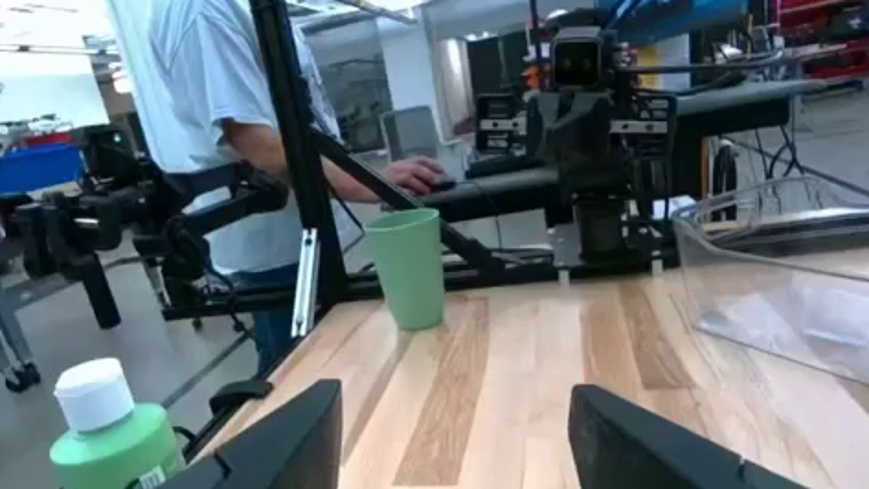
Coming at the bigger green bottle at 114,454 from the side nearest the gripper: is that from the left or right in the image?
right
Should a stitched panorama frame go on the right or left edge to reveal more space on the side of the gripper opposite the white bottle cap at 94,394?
right
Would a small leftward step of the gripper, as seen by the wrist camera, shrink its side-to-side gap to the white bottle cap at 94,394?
yes
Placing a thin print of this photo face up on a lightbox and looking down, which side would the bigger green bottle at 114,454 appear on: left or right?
left
